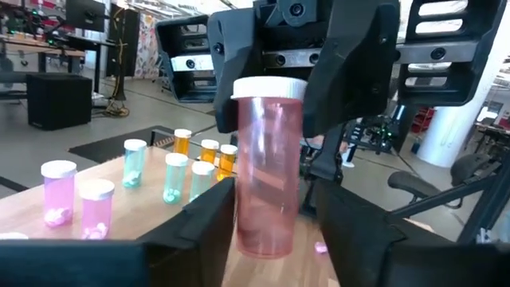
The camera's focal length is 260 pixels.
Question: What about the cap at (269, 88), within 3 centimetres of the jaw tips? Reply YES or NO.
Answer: NO

